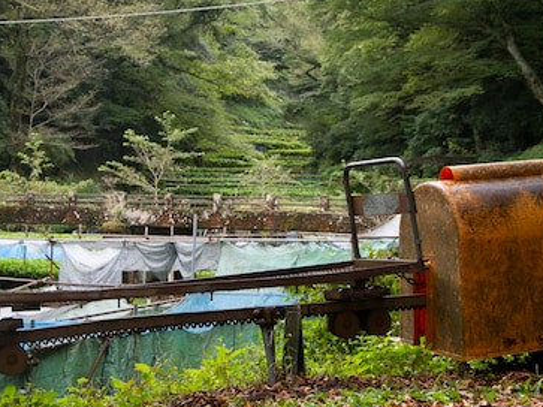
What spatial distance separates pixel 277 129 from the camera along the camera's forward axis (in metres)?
61.1

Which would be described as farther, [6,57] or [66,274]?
[6,57]

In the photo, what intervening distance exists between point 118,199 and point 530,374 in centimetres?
1992

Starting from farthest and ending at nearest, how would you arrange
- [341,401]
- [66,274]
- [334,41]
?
1. [334,41]
2. [66,274]
3. [341,401]

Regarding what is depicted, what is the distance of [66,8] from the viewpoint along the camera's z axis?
3983cm

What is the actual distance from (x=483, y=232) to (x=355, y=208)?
4.21 ft

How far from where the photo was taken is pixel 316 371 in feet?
26.2

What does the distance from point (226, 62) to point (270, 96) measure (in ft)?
10.7

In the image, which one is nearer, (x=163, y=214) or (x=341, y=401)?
(x=341, y=401)

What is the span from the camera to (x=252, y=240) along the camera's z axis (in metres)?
17.6

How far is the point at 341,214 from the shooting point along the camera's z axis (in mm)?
23847

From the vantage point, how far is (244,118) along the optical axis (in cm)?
5597

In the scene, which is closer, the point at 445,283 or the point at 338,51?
the point at 445,283

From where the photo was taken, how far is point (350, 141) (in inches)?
1762

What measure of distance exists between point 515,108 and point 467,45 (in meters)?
3.72

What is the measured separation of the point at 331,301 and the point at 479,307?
130 centimetres

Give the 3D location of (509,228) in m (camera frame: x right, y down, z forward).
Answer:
(1.98, 0.20, 6.71)

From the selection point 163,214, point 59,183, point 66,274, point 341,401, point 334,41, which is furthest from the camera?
point 59,183

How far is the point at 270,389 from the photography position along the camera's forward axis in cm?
670

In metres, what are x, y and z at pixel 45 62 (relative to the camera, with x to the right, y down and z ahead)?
(-12.39, -7.75, 43.04)

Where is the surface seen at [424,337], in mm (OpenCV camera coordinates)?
(1355, 1190, 7159)

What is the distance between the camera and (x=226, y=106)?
5507 centimetres

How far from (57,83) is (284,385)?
3922cm
